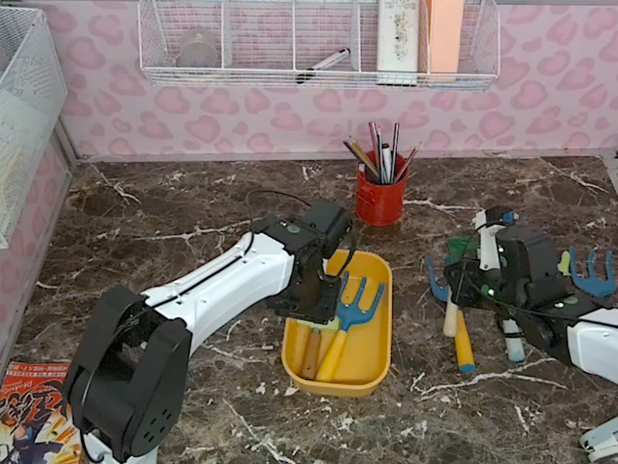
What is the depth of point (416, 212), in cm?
114.2
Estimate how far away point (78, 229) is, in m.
1.126
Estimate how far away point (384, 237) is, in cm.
110.1
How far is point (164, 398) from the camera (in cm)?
50.2
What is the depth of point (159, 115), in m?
1.195
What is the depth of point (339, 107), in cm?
118.3
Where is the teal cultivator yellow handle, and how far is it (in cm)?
(593, 283), 103.7 cm
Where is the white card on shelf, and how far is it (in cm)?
(399, 14), 93.7 cm
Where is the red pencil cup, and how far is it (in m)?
(379, 192), 1.071 m
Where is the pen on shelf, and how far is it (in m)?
(342, 54), 1.007 m
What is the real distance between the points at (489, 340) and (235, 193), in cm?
56.1
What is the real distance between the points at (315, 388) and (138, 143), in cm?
66.8
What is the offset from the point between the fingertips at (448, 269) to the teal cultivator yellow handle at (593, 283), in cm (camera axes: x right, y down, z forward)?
28.5, 3.9, 12.5
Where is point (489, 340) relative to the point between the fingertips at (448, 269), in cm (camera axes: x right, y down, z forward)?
7.7, 12.2, 4.8
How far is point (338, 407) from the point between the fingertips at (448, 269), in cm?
27.3
